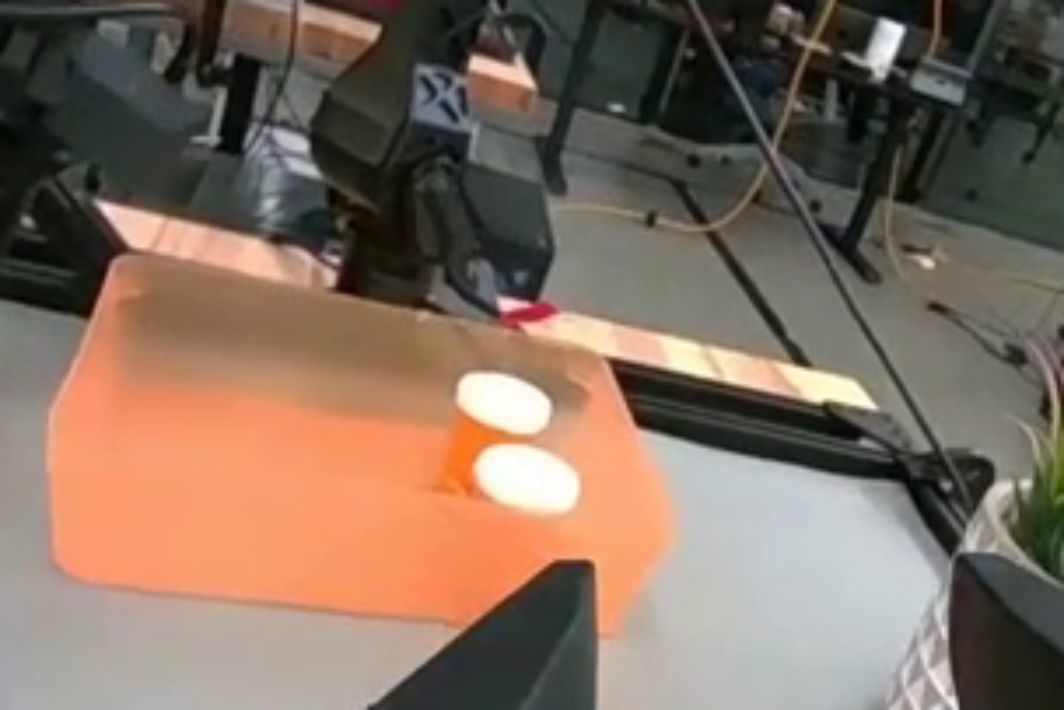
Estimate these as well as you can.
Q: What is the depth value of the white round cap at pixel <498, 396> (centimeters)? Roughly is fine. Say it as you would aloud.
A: Fifty-five centimetres.
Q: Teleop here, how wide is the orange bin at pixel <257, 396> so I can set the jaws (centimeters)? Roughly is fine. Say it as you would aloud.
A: Twenty-four centimetres.
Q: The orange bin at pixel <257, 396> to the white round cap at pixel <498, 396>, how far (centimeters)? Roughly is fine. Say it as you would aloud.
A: Fourteen centimetres.
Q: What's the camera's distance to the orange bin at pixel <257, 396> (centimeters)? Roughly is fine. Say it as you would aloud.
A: Fifty-nine centimetres.
